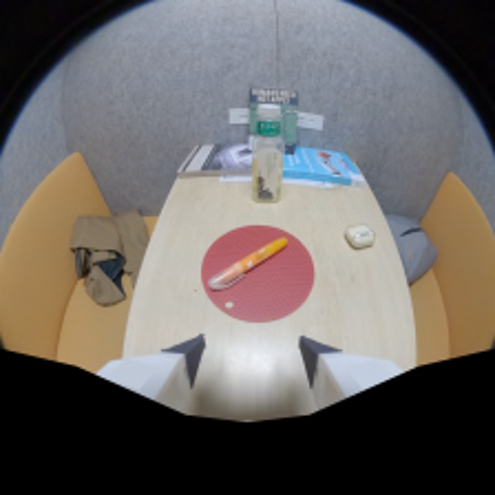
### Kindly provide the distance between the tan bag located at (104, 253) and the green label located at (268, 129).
25.9 inches

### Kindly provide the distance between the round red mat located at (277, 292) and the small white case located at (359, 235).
7.3 inches

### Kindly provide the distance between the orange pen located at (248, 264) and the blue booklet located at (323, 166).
14.8 inches

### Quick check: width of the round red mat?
6.6 inches

